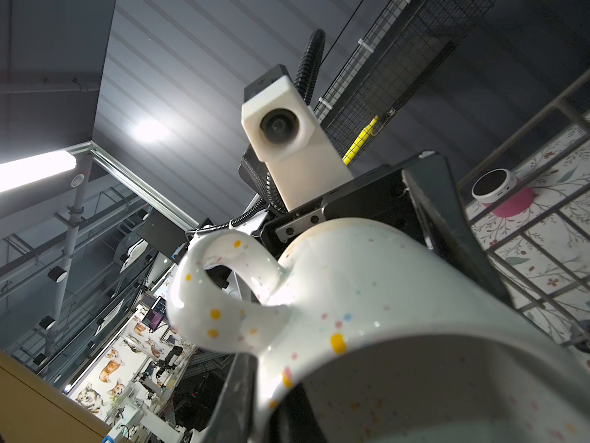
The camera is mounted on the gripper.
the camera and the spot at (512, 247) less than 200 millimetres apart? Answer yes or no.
No

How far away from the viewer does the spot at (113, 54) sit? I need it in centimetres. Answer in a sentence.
The spot at (113, 54) has a depth from the camera of 59.8 centimetres.

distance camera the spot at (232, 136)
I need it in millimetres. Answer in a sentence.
Measured from the camera, the spot at (232, 136) is 658 millimetres away.

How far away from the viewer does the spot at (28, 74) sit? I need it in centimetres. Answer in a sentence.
Looking through the camera, the spot at (28, 74) is about 193.7 centimetres away.

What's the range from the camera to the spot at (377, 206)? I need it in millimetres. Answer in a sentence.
Seen from the camera, the spot at (377, 206) lies at a depth of 159 millimetres.

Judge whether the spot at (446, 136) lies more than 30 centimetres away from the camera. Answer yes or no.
Yes

